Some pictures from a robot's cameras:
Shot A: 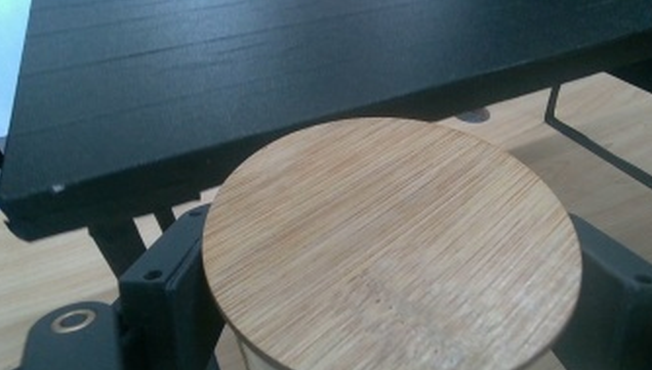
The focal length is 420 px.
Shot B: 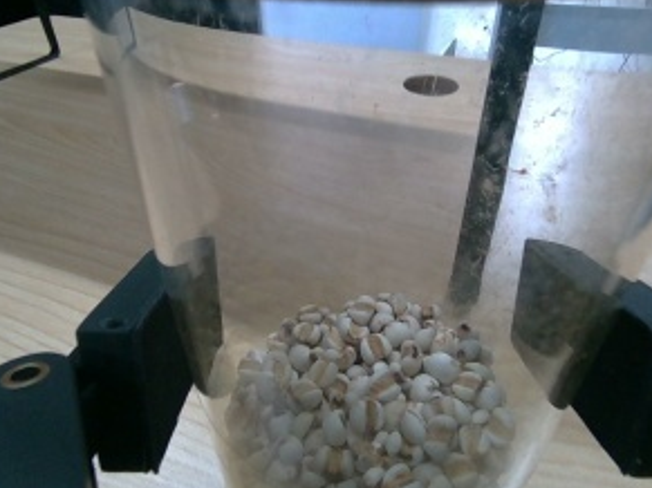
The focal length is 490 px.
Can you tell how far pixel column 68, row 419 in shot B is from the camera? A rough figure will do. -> approx. 6 centimetres
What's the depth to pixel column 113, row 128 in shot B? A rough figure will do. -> approx. 36 centimetres
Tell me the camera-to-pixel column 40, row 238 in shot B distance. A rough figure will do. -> approx. 26 centimetres
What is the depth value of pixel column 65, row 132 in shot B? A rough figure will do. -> approx. 36 centimetres
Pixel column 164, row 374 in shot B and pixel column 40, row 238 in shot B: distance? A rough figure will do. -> approx. 22 centimetres
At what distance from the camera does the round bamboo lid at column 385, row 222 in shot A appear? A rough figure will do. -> approx. 7 centimetres
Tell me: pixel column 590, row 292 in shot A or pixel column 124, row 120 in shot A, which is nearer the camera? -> pixel column 590, row 292 in shot A
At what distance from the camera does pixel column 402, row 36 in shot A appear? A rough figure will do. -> approx. 19 centimetres
